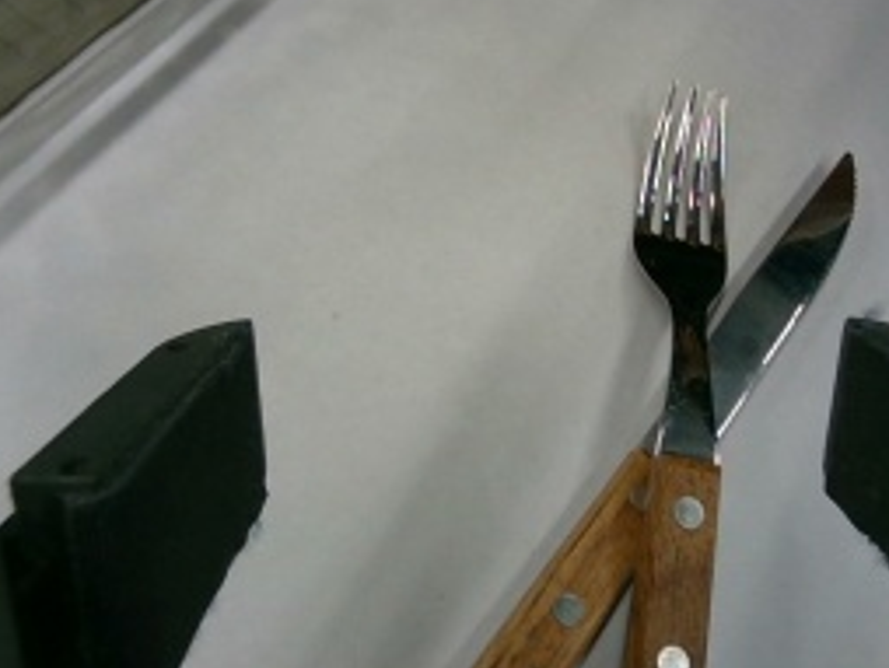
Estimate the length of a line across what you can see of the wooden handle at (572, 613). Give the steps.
Physical size: about 1.5 cm
Opposite edges: (532, 584), (597, 631)
Size in pixels = sqrt((597 - 532)^2 + (631 - 584)^2) = 80 px
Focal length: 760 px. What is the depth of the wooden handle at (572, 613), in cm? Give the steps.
Depth = focal length * physical size / size in pixels = 760 * 1.5 / 80 = 14.2 cm
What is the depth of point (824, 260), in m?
0.20
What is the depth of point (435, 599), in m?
0.15
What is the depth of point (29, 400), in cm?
16.0
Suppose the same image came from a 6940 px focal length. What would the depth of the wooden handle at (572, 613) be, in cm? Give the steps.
Depth = focal length * physical size / size in pixels = 6940 * 1.5 / 80 = 130.1 cm
